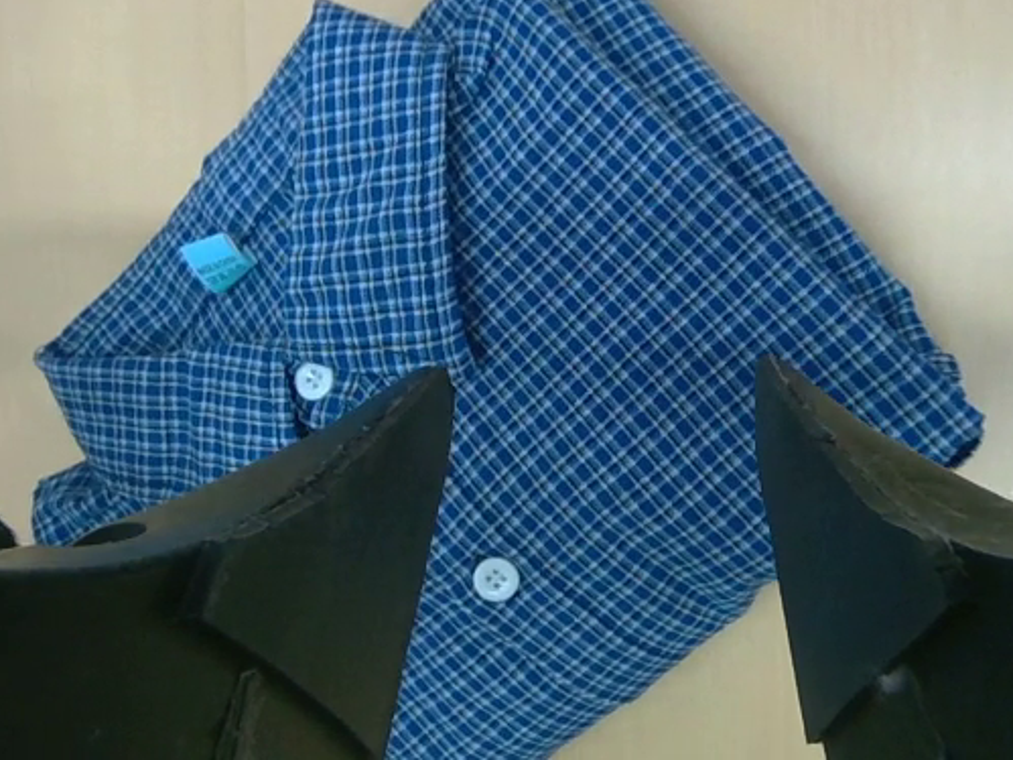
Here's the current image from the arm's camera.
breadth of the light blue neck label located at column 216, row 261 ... 0.6 in
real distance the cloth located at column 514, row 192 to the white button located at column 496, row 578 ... 4.3 in
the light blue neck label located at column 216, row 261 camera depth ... 9.8 in
